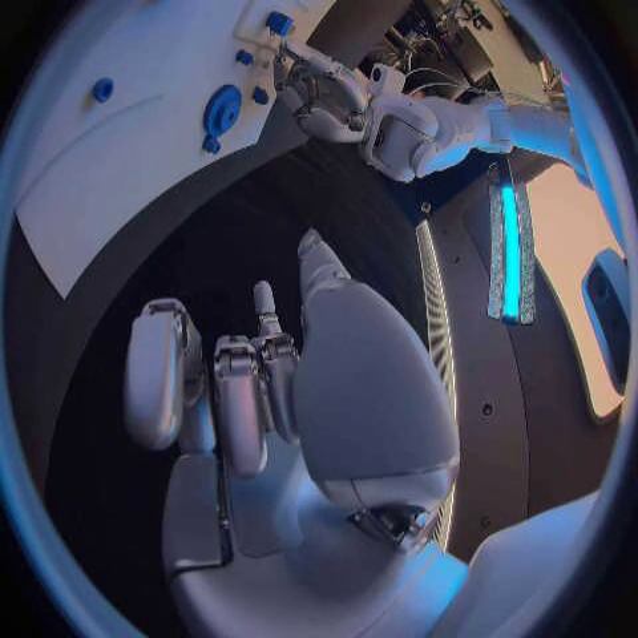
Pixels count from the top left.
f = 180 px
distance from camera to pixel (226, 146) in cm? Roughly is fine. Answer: Around 23 cm.
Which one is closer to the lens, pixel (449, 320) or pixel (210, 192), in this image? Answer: Pixel (210, 192).
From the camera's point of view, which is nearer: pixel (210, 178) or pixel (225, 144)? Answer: Pixel (225, 144).
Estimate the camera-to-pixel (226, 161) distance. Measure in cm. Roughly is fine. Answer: Around 27 cm.
